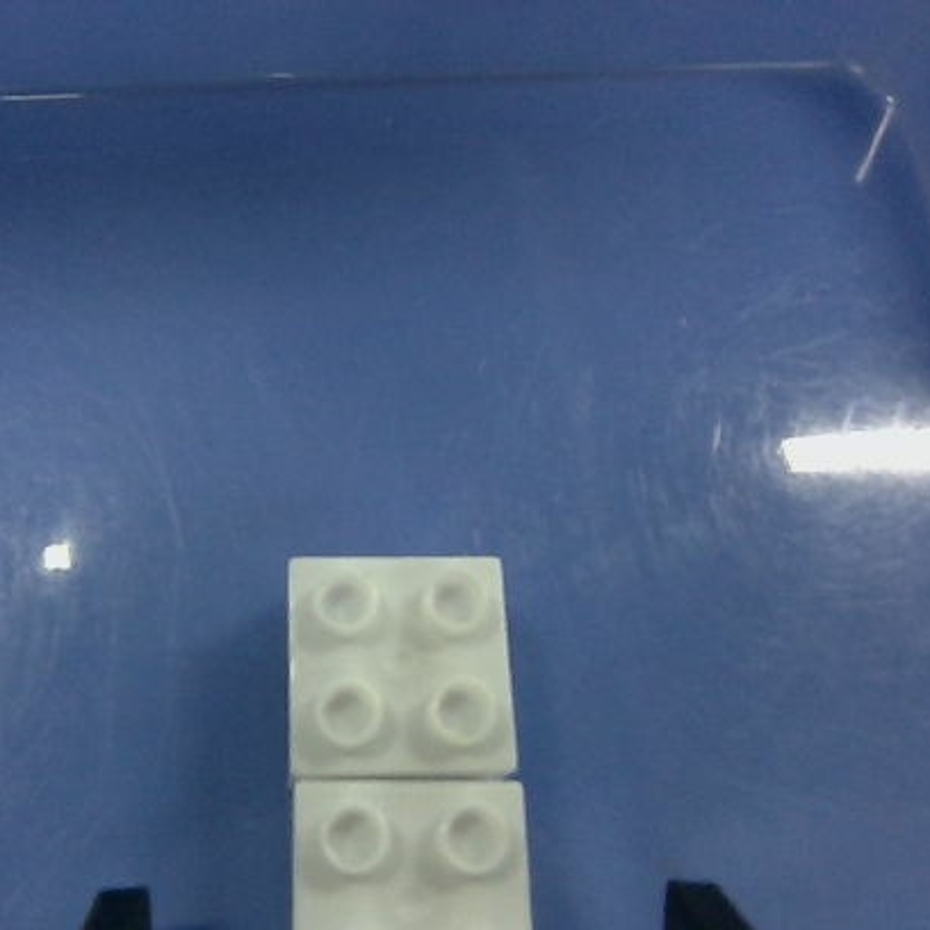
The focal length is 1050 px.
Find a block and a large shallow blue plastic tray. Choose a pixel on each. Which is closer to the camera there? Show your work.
Block: at (409, 867), depth ~ 14.6 cm
Large shallow blue plastic tray: at (19, 320), depth ~ 19.2 cm
Compare the depths: 14.6 < 19.2
Closer to the camera: block
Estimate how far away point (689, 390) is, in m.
0.196
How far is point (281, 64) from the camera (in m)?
0.210
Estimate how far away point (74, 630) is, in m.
0.173
